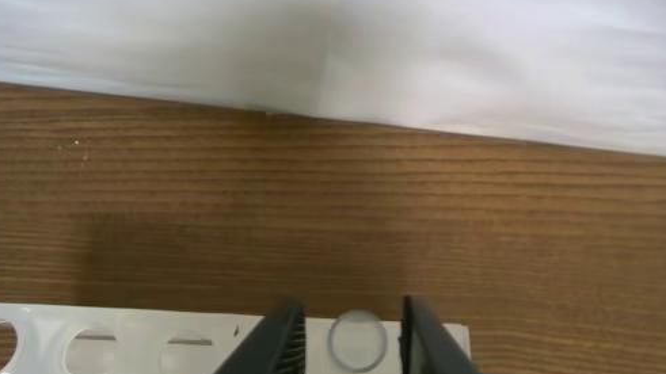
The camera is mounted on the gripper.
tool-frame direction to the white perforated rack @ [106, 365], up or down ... Down.
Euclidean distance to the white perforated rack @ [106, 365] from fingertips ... 10 centimeters.
